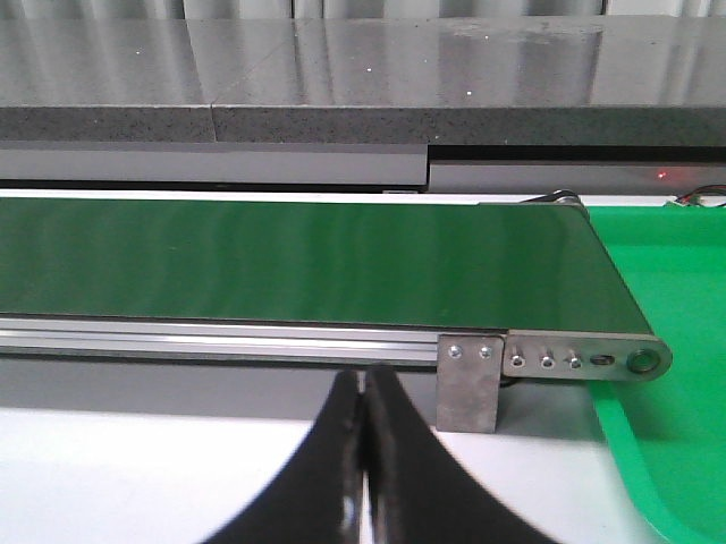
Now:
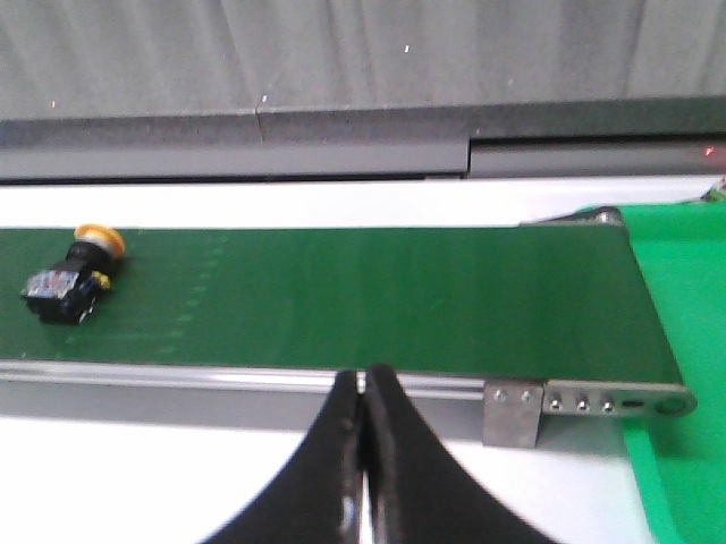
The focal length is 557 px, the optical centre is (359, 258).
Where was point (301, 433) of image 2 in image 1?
[228, 414]
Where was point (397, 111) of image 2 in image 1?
[356, 112]
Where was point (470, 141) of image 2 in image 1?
[429, 149]
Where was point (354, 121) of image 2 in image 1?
[312, 121]
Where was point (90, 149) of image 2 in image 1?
[30, 143]
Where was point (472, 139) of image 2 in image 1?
[431, 147]
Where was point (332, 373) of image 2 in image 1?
[266, 326]
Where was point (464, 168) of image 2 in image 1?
[423, 181]
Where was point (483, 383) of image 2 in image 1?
[437, 337]
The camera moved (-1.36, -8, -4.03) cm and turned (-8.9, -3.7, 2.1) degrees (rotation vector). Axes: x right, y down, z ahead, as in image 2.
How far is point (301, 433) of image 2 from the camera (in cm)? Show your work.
Same point in image 1: (228, 414)
Lens distortion: small
Without the rotation = (228, 414) rotated by (8.9, 3.7, -2.1) degrees = (273, 326)
Parallax in y = 326 - 433 = -107 px
Pixels from centre = 326 - 258 = 68 px
Depth = (focal length * move down - pixels from centre * move ahead) / parallax = (557 * (-8) - 68 * (-4.03)) / (-107) = (-4456 - (-274.04)) / (-107) = -4181.96 / (-107) = 39.1 cm
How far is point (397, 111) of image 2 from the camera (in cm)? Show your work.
Same point in image 1: (356, 112)
Lens distortion: small
Without the rotation = (356, 112) rotated by (8.9, 3.7, -2.1) degrees = (386, 14)
Parallax in y = 14 - 111 = -97 px
Pixels from centre = 14 - 258 = -244 px
Depth = (focal length * move down - pixels from centre * move ahead) / parallax = (557 * (-8) - (-244) * (-4.03)) / (-97) = (-4456 - 983.32) / (-97) = -5439.32 / (-97) = 56.1 cm
